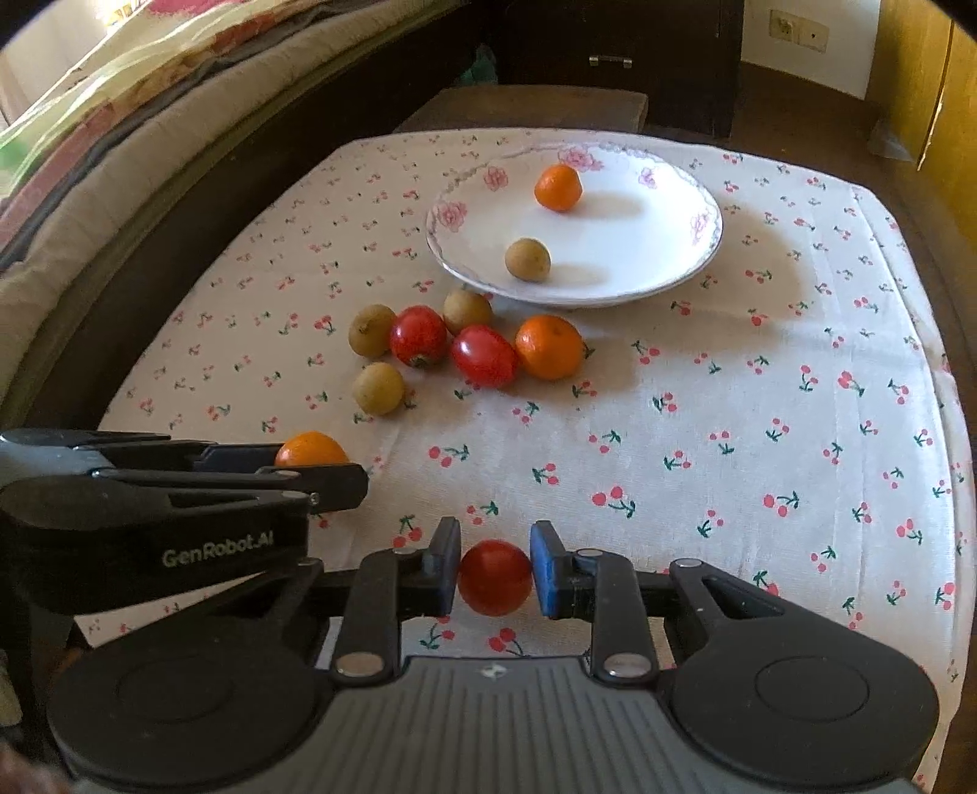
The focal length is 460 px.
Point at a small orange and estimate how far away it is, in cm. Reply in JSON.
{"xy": [548, 342], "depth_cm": 21.1}
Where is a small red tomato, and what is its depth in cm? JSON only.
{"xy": [486, 360], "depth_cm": 21.4}
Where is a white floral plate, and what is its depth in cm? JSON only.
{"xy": [646, 227], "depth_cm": 26.8}
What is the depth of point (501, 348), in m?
0.214
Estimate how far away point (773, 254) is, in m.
0.248
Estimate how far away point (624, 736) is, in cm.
4.4
